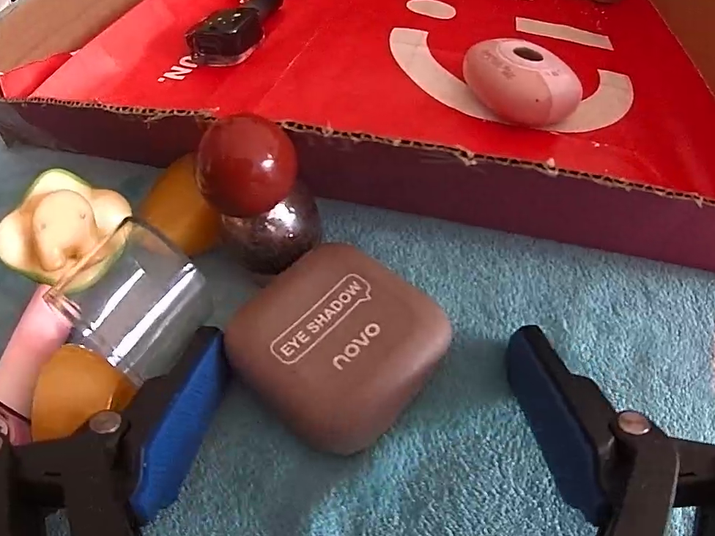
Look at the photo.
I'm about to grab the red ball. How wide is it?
0.025 m.
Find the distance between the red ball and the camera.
0.102 m.
